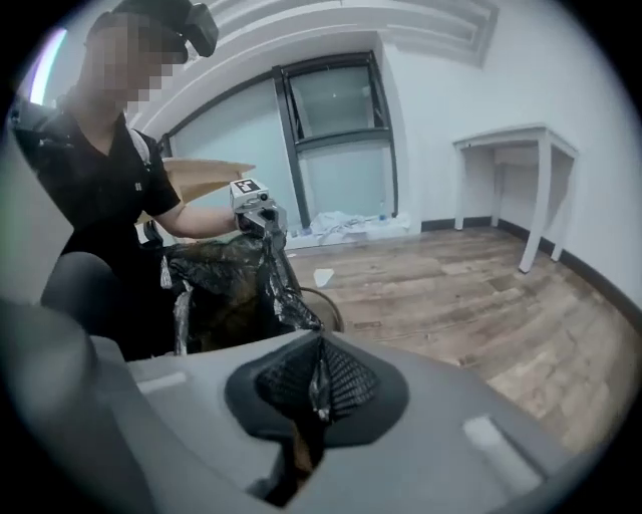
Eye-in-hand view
Q1. Could you estimate how far pixel (209, 173) is from the camera? Tell me briefly.
A1. Estimated at 70cm.

Q2. Taking depth into account, what's the distance between pixel (458, 228) and pixel (403, 288)? Tell me briefly.
A2. Approximately 110cm.

Q3. Give the depth of pixel (383, 246) relative to the camera. Answer in a sentence.
A3. I'd estimate 108cm.

Q4. So how far away from us is pixel (368, 273) in this picture? Answer in a sentence.
A4. That's 80cm.

Q5. Estimate how far from the lens pixel (391, 289) is. Tell me briefly.
A5. Roughly 65cm from the viewpoint.

Q6. Estimate the true distance between pixel (401, 176) and pixel (209, 173). Answer in a sentence.
A6. The distance is about 146cm.

Q7. Determine whether pixel (401, 176) is located at a distance greater than 260cm from the camera. Write 1 for yes and 0 for no.
A7. 0

